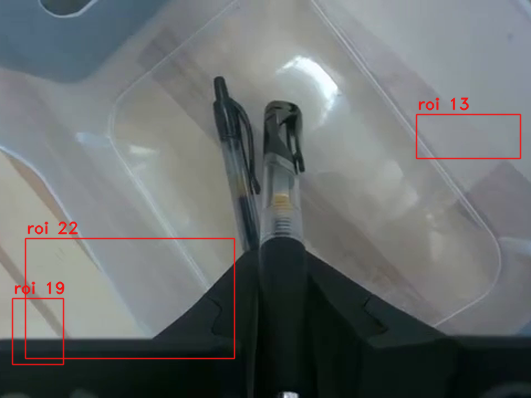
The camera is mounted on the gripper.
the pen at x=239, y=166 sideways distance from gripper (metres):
0.011 to the left
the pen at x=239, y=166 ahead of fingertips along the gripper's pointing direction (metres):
0.067
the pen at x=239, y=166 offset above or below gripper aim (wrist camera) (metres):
0.011 up
